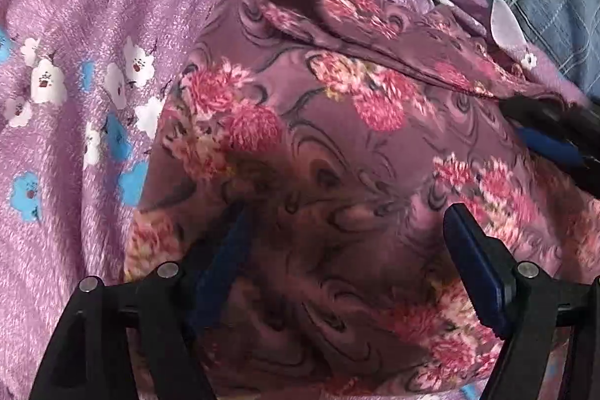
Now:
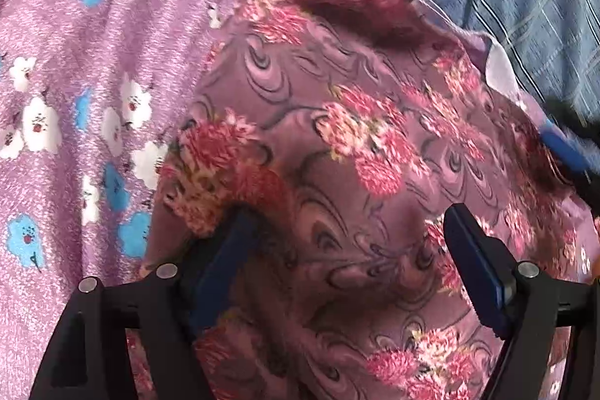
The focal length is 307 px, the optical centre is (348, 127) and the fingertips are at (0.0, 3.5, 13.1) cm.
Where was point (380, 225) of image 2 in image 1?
[385, 162]
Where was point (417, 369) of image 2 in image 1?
[441, 327]
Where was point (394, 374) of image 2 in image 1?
[414, 331]
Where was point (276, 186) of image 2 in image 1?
[273, 124]
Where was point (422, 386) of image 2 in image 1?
[448, 346]
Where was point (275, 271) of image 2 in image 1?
[275, 214]
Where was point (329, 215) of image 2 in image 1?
[329, 153]
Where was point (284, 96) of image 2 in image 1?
[277, 41]
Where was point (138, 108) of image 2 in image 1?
[142, 69]
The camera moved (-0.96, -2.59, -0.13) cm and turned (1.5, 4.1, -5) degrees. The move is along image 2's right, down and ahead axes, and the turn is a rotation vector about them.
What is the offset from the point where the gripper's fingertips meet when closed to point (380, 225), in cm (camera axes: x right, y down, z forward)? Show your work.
Same point in image 1: (385, 162)
Lens distortion: too large to triangulate
Depth ≈ 13.5 cm
Right of the camera ≈ 1.5 cm
Down from the camera ≈ 4.5 cm
Offset = (right, down, depth) − fingertips = (1.5, 4.5, 13.5) − (0.0, 3.5, 13.1) = (1.5, 1.0, 0.4) cm
Between the fingers? maybe
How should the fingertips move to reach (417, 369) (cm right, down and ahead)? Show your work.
Same point in image 1: (441, 327)
Lens distortion: too large to triangulate
Depth ≈ 11.9 cm
Right of the camera ≈ 3.6 cm
Down from the camera ≈ 12.5 cm
Offset = (right, down, depth) − fingertips = (3.6, 12.5, 11.9) − (0.0, 3.5, 13.1) = (3.6, 9.0, -1.2) cm
Between the fingers? no
